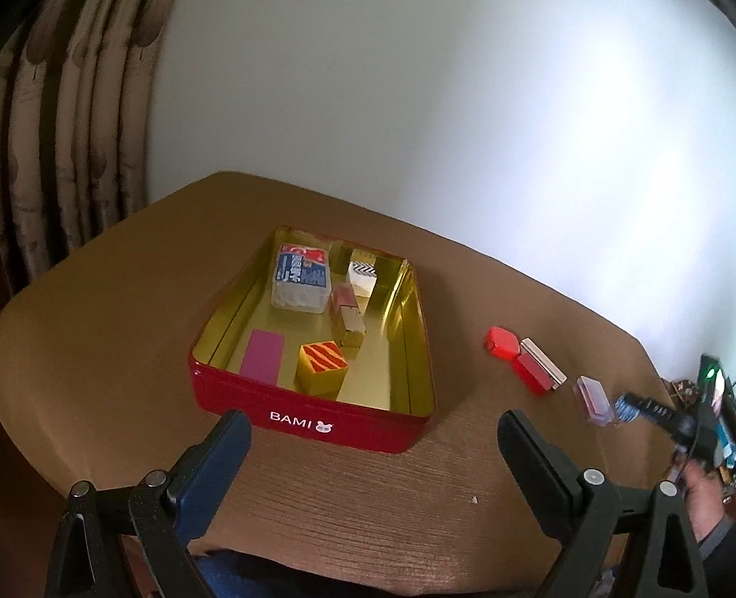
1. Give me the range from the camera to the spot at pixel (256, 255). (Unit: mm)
about 342 mm
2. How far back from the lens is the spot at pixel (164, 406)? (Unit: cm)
about 21.8 cm
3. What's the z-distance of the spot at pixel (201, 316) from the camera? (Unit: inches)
about 12.0 in
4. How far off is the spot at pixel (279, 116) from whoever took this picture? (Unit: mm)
about 575 mm
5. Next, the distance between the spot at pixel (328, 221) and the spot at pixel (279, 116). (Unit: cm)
about 28.6 cm
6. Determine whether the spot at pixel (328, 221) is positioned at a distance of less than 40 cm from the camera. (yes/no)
no
